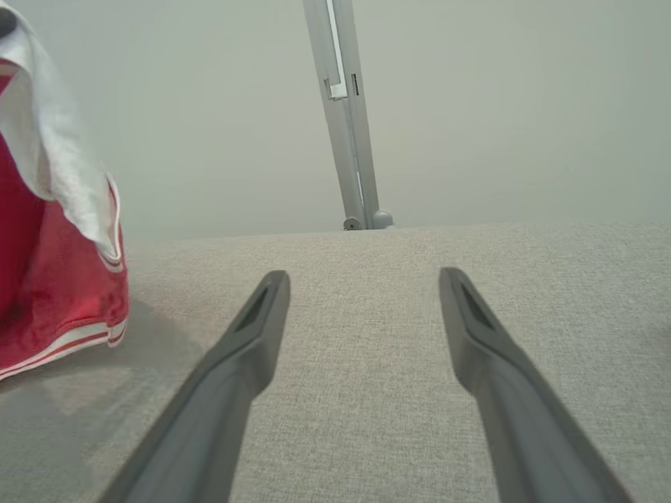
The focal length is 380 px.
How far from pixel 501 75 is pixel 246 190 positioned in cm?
52.1

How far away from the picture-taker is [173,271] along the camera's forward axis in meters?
0.42

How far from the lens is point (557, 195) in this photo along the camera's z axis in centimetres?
66.7

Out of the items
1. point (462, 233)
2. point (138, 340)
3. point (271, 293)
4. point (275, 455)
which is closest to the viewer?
point (271, 293)

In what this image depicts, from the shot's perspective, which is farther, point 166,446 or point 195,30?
point 195,30

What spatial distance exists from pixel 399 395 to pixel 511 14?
0.59 m

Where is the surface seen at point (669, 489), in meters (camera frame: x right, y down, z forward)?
(0.150, 0.107, 0.158)

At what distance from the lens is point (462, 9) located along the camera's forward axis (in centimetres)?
56.3

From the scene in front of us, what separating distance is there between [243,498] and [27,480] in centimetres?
14.4

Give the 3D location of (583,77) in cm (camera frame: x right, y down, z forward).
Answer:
(38.9, -27.2, 56.9)

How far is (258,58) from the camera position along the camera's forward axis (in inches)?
26.04

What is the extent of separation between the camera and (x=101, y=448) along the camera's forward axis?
0.773ft

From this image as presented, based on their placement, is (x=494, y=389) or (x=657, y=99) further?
(x=657, y=99)

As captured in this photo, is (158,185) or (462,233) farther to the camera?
(158,185)

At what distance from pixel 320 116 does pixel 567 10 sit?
16.38 inches

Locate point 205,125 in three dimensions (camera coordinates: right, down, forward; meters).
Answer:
(-0.253, -0.246, 0.747)

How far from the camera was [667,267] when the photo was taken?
11.17 inches

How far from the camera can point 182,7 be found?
0.65 meters

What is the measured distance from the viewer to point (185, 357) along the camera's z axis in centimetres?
29.0

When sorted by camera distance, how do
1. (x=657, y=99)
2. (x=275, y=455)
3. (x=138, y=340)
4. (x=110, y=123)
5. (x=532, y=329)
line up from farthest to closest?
(x=110, y=123) > (x=657, y=99) > (x=138, y=340) > (x=532, y=329) > (x=275, y=455)

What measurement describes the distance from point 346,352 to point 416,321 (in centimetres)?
5.6

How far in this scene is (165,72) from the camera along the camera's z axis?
711 millimetres

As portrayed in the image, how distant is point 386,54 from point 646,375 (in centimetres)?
58.2
